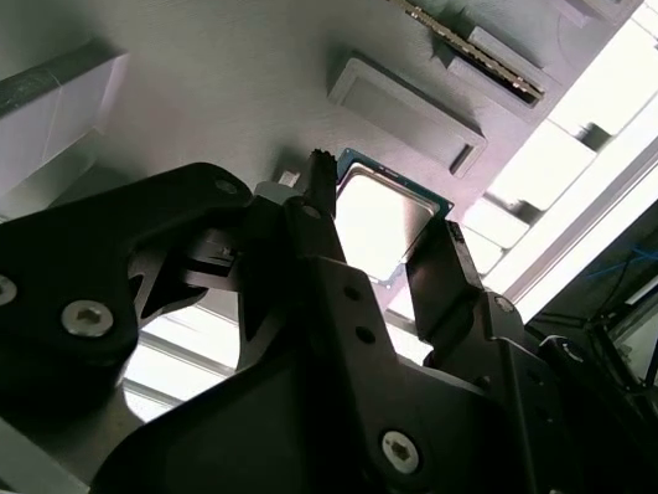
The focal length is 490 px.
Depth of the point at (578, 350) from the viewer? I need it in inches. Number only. 4.4
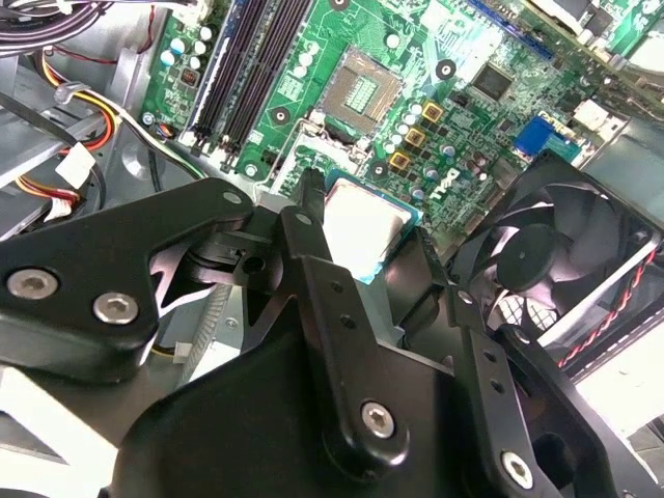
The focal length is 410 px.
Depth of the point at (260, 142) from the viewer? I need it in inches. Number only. 10.8
